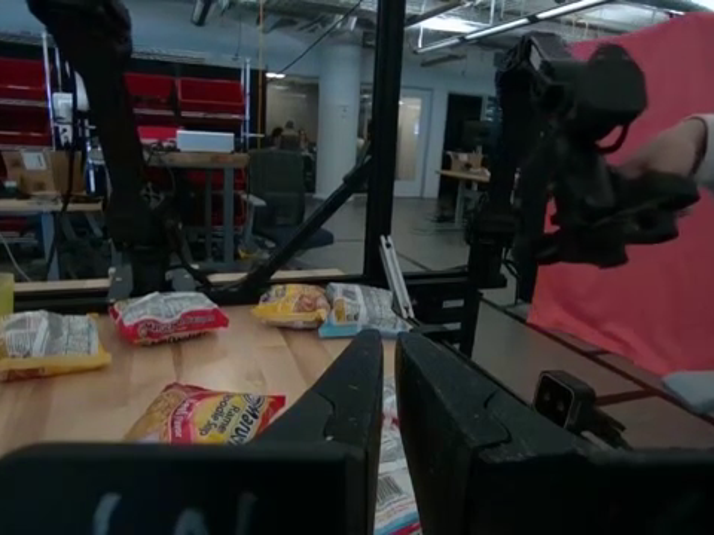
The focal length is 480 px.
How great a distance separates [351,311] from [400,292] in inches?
5.47

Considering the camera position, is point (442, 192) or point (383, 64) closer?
point (383, 64)

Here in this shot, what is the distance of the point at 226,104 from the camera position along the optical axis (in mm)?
3905

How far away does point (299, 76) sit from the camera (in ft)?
15.867

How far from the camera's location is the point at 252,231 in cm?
370.8

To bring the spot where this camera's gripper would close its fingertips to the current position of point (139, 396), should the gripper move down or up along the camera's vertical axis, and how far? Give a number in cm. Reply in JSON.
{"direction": "down", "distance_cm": 11.2}

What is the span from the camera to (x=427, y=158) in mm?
4718

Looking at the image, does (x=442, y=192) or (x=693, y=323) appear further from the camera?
(x=442, y=192)

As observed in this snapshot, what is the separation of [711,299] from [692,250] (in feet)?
0.836

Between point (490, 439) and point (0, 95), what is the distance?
14.666 feet

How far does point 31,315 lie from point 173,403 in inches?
10.49

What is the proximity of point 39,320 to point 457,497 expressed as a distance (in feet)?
1.955

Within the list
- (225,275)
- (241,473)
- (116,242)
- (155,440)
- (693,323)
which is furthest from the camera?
(693,323)

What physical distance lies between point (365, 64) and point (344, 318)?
184.78 inches

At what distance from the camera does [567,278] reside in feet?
10.135

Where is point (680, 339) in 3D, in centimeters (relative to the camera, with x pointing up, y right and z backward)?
(-37.7, 169.1, -250.9)

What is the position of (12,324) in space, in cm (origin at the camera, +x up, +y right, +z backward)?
(-6.2, -37.4, -51.4)

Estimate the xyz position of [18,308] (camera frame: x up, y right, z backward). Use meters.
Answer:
(-0.058, -0.484, -0.676)

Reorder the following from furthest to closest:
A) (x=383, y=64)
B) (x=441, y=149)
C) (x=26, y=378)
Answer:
1. (x=441, y=149)
2. (x=383, y=64)
3. (x=26, y=378)

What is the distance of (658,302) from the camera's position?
259.5cm

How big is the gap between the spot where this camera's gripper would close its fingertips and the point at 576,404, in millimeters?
407

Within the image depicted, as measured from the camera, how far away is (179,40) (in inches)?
180.63

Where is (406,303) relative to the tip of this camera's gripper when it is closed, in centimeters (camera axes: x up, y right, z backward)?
(-3.9, 7.2, -67.3)

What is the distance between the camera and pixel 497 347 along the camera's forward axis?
2982 millimetres

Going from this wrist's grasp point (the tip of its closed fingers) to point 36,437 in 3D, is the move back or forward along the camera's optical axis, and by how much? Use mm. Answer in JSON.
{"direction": "forward", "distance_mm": 301}

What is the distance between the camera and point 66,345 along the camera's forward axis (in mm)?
521

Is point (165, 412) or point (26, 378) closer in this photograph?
point (165, 412)
